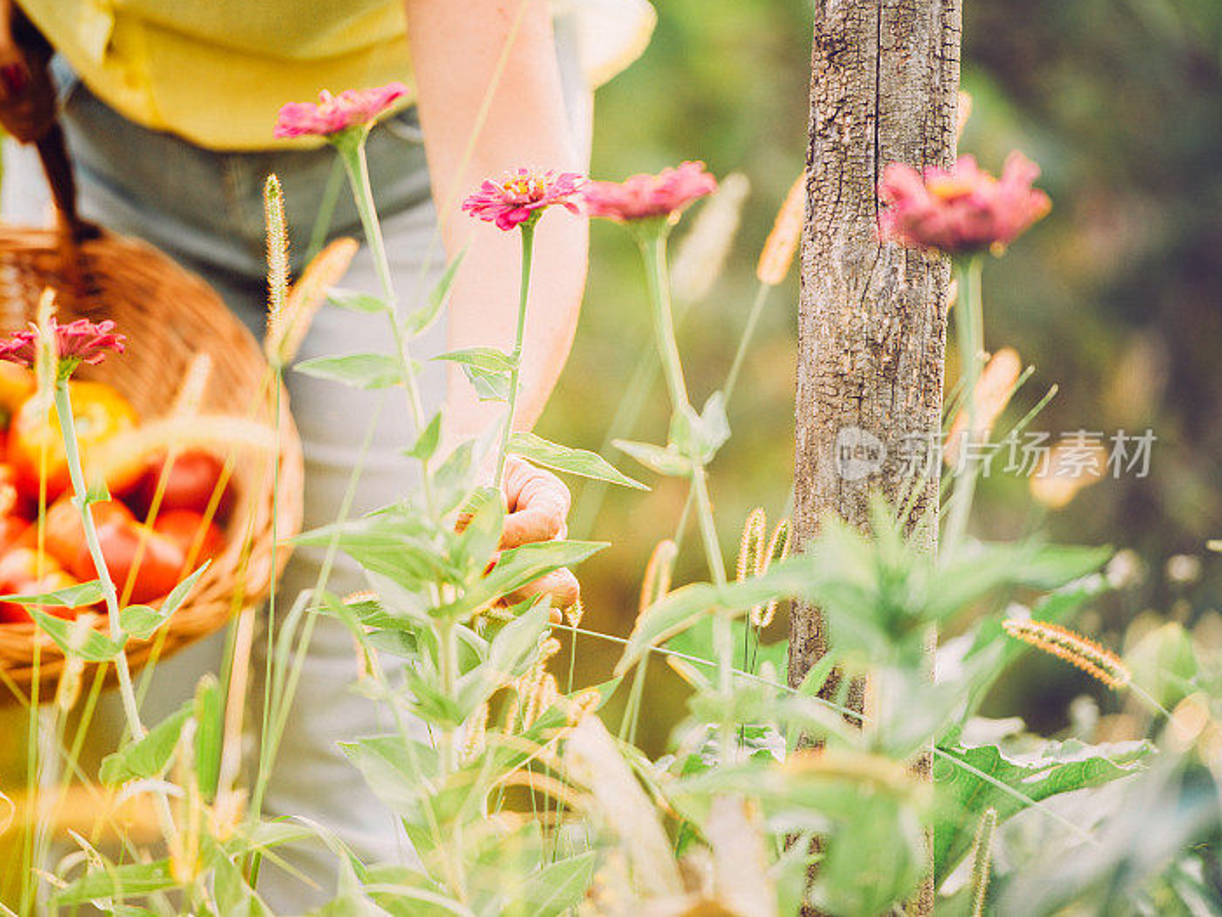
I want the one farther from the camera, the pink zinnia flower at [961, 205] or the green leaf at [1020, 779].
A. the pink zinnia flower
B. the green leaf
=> B
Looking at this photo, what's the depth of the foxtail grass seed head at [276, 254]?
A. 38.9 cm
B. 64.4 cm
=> B
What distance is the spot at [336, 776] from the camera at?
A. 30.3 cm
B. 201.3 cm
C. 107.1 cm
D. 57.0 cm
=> C
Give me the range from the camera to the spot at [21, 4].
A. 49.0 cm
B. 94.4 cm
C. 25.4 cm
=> B
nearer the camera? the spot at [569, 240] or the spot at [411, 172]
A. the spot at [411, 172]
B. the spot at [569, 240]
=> B
